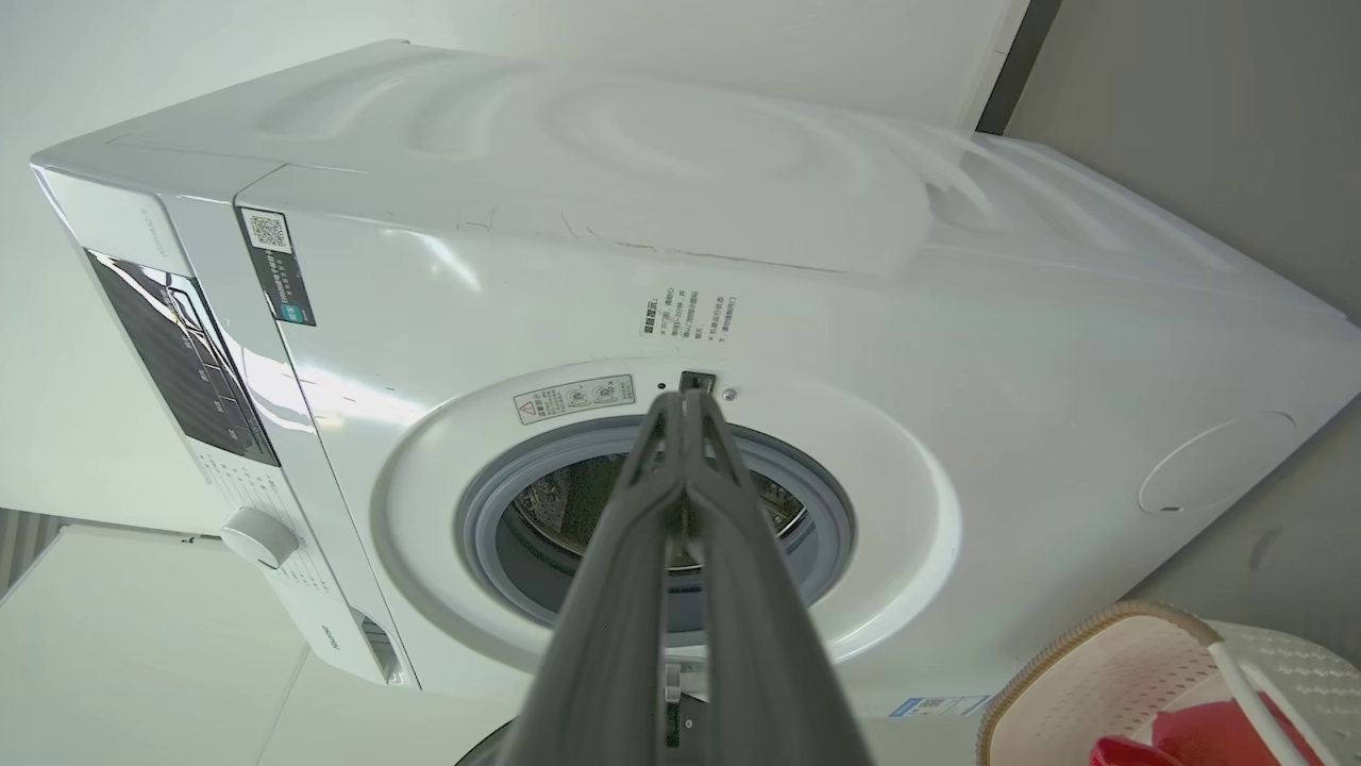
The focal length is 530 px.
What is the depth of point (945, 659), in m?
0.555
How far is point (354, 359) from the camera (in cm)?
30.0
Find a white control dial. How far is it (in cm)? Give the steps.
Pixel: (257, 538)
Edges: (232, 516), (284, 560)
Size in the image = sqrt((284 - 232)^2 + (560 - 516)^2) = 68 px
Real size: about 5.2 cm
Depth = focal length * real size / size in the image = 530 * 5.2 / 68 = 40.5 cm
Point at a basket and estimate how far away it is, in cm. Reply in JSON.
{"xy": [1145, 661], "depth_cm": 40.9}
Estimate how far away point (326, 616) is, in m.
0.497
